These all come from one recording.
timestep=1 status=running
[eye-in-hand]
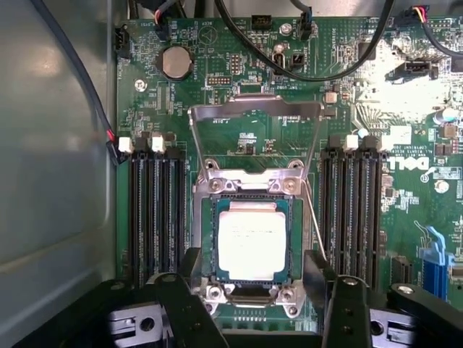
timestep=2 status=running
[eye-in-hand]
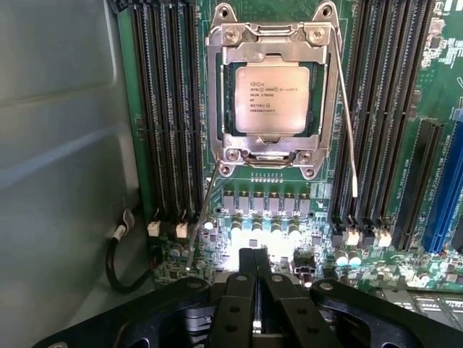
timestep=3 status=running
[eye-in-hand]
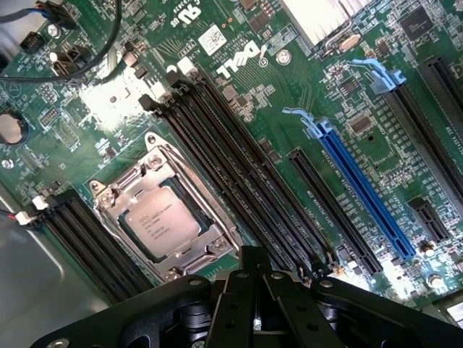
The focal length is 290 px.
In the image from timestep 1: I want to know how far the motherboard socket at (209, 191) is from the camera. Seen from the camera, the motherboard socket at (209, 191) lies at a depth of 18.3 cm.
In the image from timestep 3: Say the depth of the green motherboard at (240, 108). From the lens, the green motherboard at (240, 108) is about 17.0 cm away.
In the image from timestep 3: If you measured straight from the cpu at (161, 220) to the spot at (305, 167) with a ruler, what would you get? Taking depth into account, the cpu at (161, 220) and the spot at (305, 167) are 9.9 cm apart.
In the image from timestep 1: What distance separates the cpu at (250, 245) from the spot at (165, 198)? Taking depth into account, the cpu at (250, 245) and the spot at (165, 198) are 6.3 cm apart.
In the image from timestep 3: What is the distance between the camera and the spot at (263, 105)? From where the picture was taken, the spot at (263, 105) is about 16.8 cm away.
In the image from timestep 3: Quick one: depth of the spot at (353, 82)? The range from the camera to the spot at (353, 82) is 15.6 cm.
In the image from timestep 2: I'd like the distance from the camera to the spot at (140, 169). The camera's distance to the spot at (140, 169) comes out to 20.3 cm.
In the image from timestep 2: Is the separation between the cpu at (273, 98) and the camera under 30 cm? Yes
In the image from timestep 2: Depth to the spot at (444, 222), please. The distance from the camera to the spot at (444, 222) is 18.7 cm.
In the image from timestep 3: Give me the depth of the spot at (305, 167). The image puts the spot at (305, 167) at a depth of 16.3 cm.
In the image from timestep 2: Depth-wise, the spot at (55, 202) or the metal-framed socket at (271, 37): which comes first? Comparing the spot at (55, 202) and the metal-framed socket at (271, 37), the smaller distance from the camera belongs to the spot at (55, 202).
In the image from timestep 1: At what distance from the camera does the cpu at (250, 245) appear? From the lens, the cpu at (250, 245) is about 18.1 cm away.
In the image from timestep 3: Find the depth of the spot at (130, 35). The spot at (130, 35) sits 17.0 cm from the camera.
